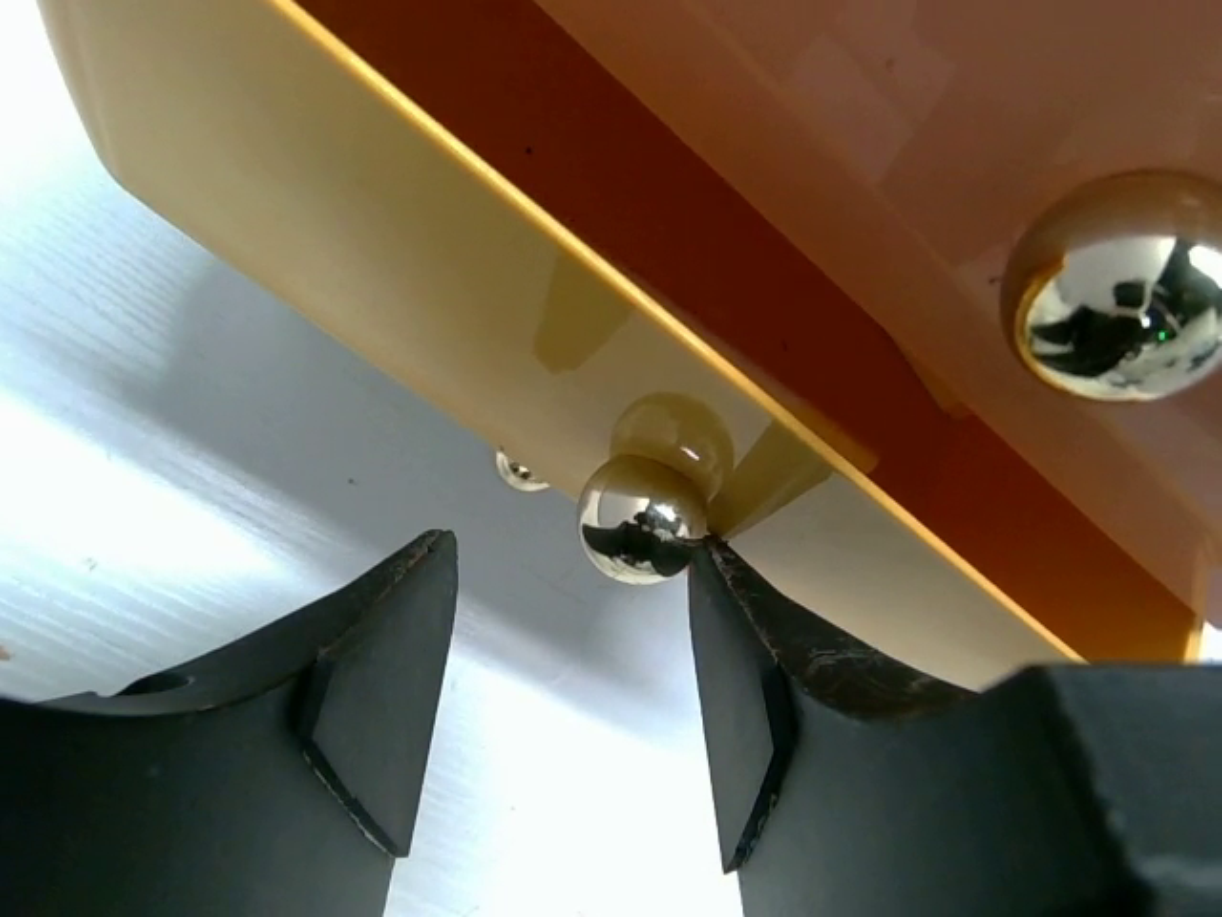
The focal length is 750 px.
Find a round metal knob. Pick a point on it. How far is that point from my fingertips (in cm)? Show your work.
Where the fingertips would meet: pixel (569, 550), depth ≈ 14.9 cm
Round metal knob: pixel (1114, 297), depth ≈ 7.4 cm
Forward = object depth - fingertip depth = 7.4 - 14.9 = -7.5 cm
Right of the fingertips ≈ 5.7 cm
Down from the fingertips ≈ -3.4 cm
Straight-line distance = sqrt(forward^2 + right^2 + down^2) = sqrt((-7.5)^2 + 5.7^2 + (-3.4)^2) = 10.0 cm
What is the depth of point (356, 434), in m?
0.246
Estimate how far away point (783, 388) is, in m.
0.190
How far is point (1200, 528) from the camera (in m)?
0.119
